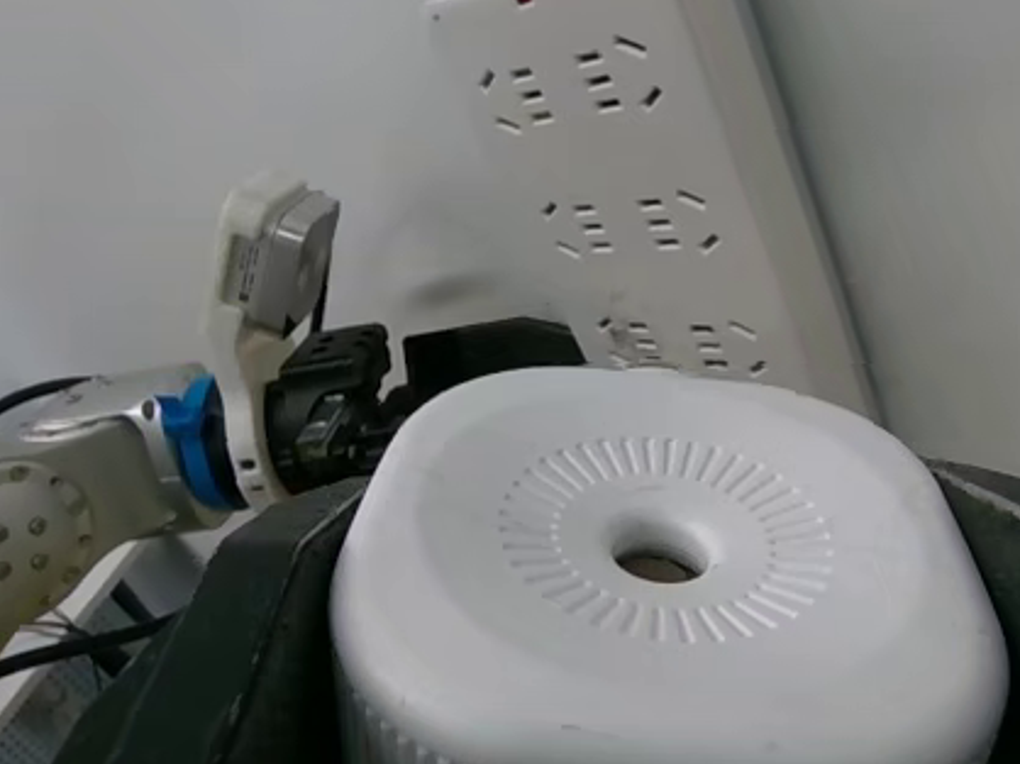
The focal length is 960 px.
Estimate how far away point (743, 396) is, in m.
0.108
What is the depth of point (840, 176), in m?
0.261
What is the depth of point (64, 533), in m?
0.309
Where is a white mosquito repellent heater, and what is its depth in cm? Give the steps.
Pixel: (667, 635)
Edge pixels: (340, 678), (1004, 678)
Apparent size = 1004 − 340 = 664 px
Real size ≈ 5.0 cm
Depth = focal length × real size ÷ apparent size = 960 × 5.0 ÷ 664 = 7.2 cm
